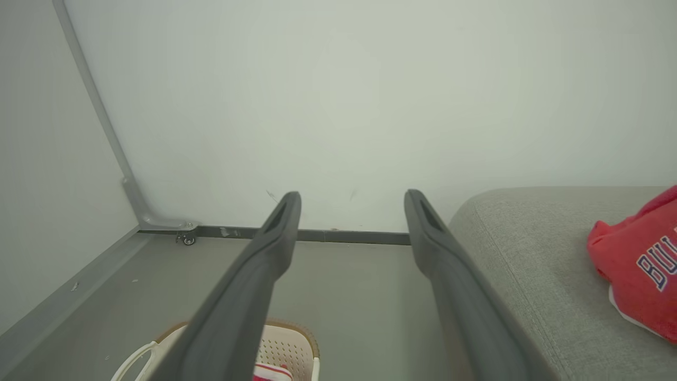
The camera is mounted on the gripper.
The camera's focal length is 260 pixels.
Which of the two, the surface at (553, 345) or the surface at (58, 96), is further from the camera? The surface at (58, 96).
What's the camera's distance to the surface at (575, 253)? Around 291 millimeters.
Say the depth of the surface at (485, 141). Around 658 millimeters.
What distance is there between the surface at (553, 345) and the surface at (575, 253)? Around 115 millimeters.
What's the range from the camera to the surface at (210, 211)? Around 909 millimeters.
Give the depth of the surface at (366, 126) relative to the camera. Around 688 millimeters.
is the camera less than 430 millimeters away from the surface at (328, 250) Nope.
